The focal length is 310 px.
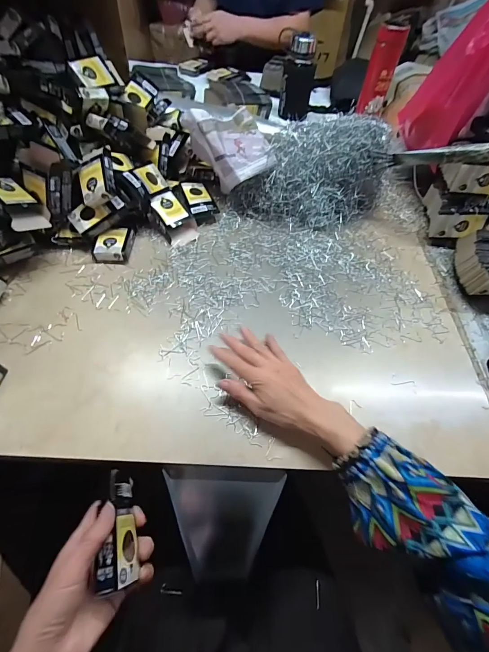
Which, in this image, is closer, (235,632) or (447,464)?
(447,464)

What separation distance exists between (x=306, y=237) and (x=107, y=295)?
1.213 feet

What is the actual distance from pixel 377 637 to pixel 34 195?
1.312m

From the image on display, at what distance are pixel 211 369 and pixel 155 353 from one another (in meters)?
0.083

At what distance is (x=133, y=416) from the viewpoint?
0.396 meters

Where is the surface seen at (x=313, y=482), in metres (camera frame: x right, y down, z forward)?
(0.136, 0.308, 0.617)

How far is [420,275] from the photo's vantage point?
0.568 metres

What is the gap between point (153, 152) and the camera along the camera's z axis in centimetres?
59.1

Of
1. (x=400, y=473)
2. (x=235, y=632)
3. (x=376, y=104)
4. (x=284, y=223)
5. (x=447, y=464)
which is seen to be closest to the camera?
(x=400, y=473)

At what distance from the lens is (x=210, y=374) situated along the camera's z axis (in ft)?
1.423

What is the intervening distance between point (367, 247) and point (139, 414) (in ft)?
1.647

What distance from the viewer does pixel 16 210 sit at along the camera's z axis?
0.454m

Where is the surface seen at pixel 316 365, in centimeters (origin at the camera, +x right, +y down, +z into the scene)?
(10.5, 5.7, 45.5)

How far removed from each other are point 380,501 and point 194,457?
0.210 meters

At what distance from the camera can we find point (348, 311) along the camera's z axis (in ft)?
1.673

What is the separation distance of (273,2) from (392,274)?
1048 mm

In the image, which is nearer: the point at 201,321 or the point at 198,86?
the point at 201,321

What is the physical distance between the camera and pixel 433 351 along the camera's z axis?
1.563ft

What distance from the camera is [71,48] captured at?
1.883 feet

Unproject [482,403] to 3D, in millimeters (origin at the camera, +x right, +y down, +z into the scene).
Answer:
(332, 108, 437)

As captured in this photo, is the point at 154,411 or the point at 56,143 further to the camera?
the point at 56,143

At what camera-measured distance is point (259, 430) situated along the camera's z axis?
15.56 inches

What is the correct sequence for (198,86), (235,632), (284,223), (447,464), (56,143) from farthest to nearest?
(198,86)
(284,223)
(56,143)
(235,632)
(447,464)
